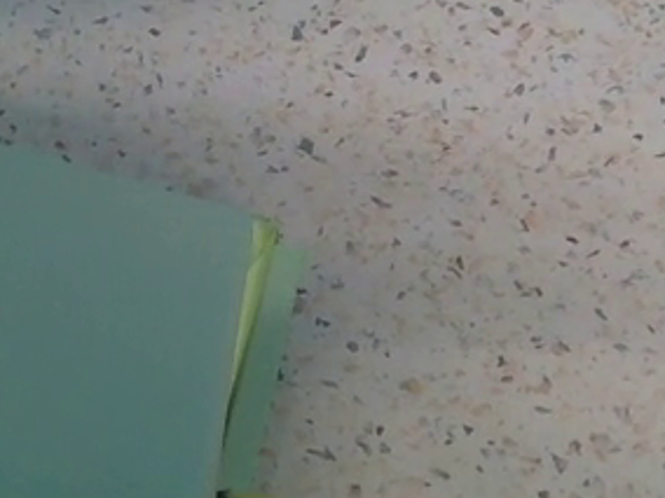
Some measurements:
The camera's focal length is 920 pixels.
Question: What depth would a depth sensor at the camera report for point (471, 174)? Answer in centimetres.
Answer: 20.8 cm

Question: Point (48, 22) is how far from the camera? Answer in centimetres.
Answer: 21.8 cm

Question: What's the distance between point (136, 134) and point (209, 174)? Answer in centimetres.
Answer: 2.0 cm

